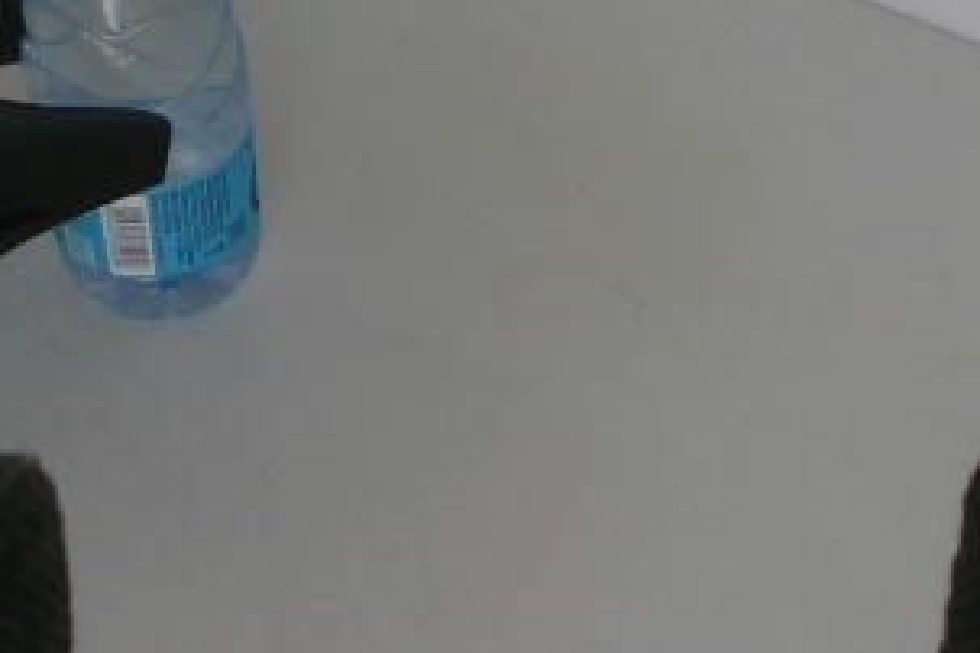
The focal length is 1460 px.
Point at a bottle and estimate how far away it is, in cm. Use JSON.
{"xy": [134, 43], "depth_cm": 40.4}
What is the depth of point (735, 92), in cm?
57.2
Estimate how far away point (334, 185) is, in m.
0.53
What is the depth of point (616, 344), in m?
0.47
